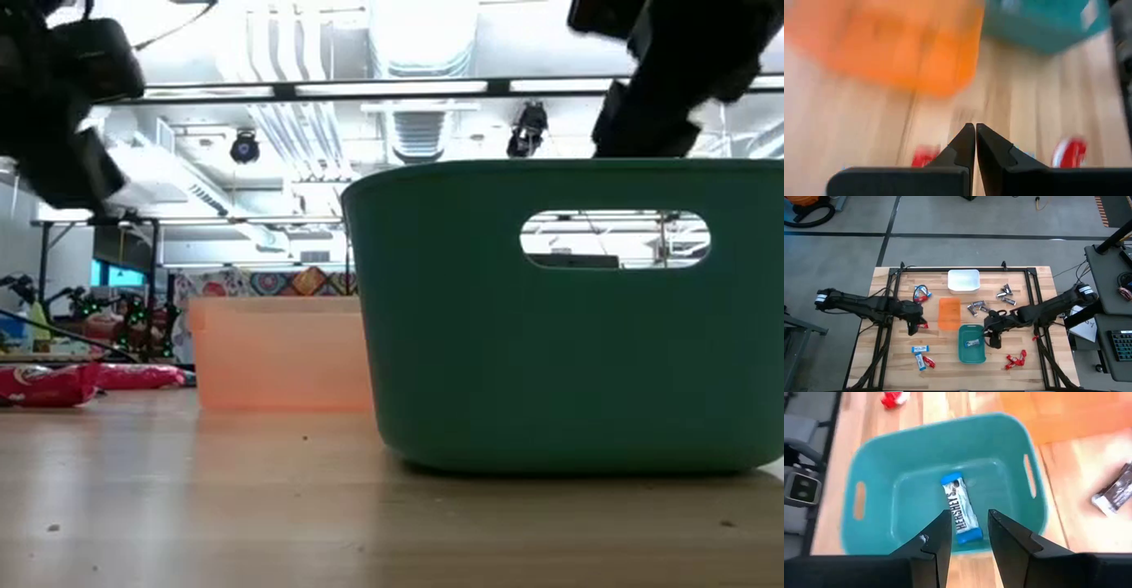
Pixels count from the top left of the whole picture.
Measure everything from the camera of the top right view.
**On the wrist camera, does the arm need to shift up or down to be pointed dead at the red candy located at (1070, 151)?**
down

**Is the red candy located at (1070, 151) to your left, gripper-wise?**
no

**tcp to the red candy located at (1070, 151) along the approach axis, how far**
11.3 cm

